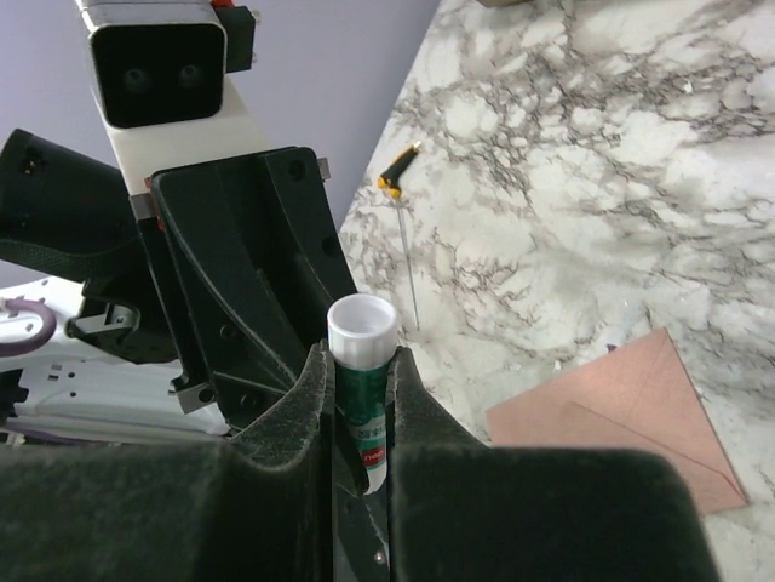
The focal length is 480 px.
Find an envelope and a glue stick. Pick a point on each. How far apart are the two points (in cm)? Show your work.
Envelope: pixel (631, 399), depth ≈ 31.3 cm
Glue stick: pixel (361, 320), depth ≈ 13.2 cm
Difference in the image plane ≈ 17.9 cm
Depth difference = 31.3 - 13.2 = 18.1 cm
Distance = √(difference in the image plane² + depth difference²) = √(17.9² + 18.1²) = 25.5 cm
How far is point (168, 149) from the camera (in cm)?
17.0
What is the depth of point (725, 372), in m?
0.274
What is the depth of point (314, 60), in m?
0.704
